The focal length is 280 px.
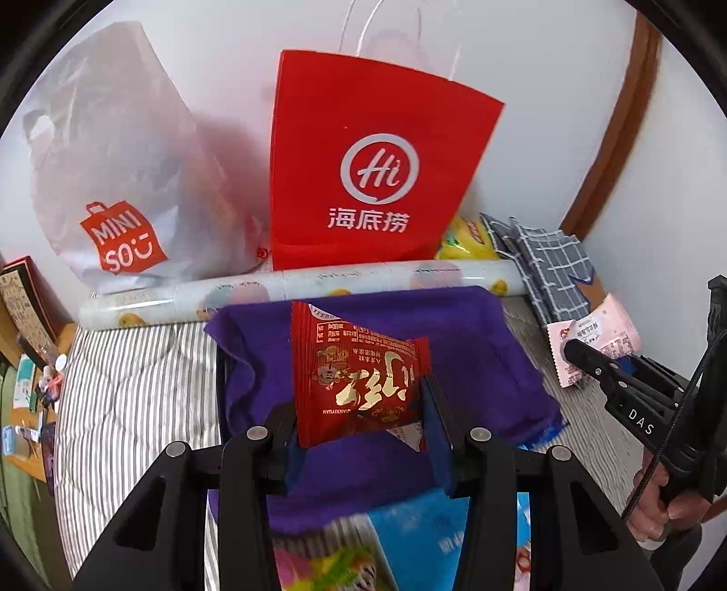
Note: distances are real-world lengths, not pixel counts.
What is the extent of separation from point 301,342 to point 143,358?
10.78 inches

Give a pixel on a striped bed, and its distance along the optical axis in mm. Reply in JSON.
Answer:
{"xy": [136, 364], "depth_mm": 225}

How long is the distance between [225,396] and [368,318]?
179mm

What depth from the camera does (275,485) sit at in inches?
2.38

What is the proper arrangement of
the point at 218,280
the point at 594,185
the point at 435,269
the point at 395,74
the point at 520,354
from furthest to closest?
the point at 594,185, the point at 435,269, the point at 520,354, the point at 218,280, the point at 395,74

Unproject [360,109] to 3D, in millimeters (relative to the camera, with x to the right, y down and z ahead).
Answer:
(-8, -185, 211)

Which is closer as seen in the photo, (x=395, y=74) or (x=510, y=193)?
(x=395, y=74)

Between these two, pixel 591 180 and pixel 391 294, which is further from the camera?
pixel 591 180

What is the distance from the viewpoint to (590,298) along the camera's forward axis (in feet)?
1.421

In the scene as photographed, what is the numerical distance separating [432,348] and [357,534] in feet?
0.716

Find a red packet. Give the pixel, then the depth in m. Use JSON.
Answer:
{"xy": [355, 373], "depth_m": 0.095}

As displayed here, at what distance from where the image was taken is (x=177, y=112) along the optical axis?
15.9 cm

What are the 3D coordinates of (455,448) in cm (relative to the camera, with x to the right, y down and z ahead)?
(2.4, 3.9, 6.8)

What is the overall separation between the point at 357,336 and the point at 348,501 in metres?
0.155

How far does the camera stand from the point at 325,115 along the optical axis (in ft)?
0.685

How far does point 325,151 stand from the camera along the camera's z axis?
0.240m

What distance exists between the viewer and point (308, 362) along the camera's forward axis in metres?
0.087

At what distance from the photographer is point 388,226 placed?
327 mm

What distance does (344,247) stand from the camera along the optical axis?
13.36 inches
